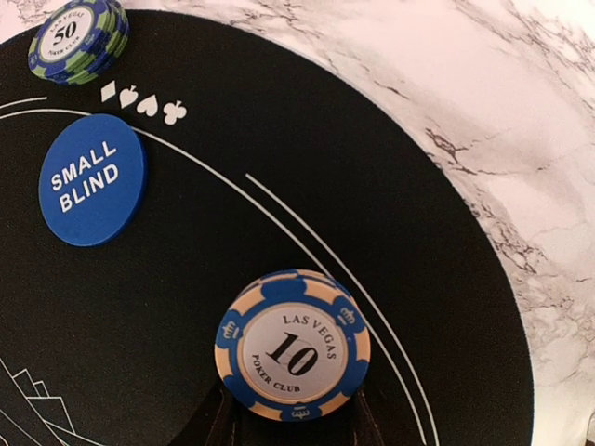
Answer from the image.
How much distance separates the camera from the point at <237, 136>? 10.2 centimetres
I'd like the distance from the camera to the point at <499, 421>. 9.2 centimetres
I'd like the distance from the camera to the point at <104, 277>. 9.8 centimetres
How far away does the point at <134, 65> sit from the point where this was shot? 10.5 centimetres
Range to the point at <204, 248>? 9.9 centimetres
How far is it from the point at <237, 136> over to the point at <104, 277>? 6.7 centimetres
